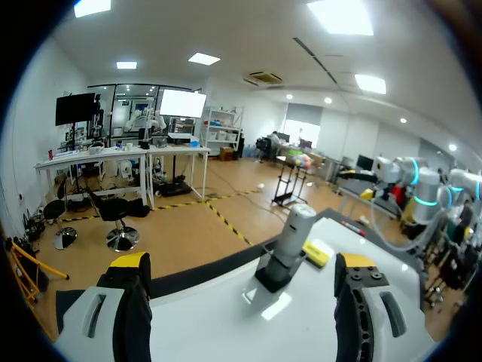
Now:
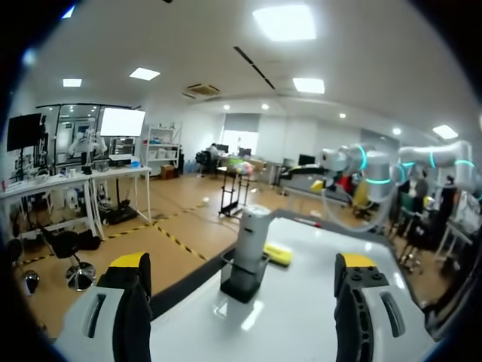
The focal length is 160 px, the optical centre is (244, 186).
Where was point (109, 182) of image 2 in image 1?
[166, 158]
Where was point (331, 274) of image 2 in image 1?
hidden
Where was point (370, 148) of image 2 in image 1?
[424, 164]
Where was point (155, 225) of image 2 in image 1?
[207, 202]
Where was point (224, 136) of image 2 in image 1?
[286, 125]
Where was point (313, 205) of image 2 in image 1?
[364, 210]
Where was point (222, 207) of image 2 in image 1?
[276, 195]
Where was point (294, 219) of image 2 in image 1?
[341, 222]
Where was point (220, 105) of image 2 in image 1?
[283, 94]
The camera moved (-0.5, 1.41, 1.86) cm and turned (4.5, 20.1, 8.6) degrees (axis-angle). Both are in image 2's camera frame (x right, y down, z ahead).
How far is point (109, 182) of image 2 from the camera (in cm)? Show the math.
Match in image 1: (166, 158)
Lens distortion: too large to triangulate
Depth by eye ≈ 294.7 cm
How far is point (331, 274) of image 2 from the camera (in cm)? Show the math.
Match in image 1: hidden, so can't triangulate
Depth by eye ≈ 35.8 cm
